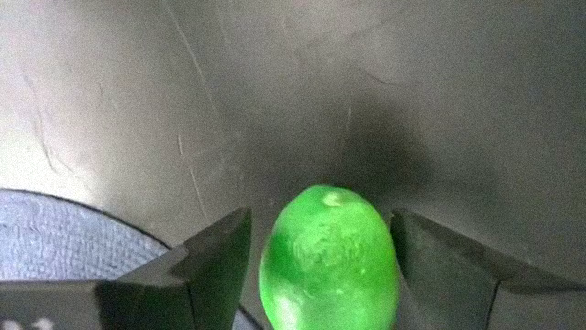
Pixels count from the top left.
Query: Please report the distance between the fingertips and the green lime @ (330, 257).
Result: approx. 1.9cm
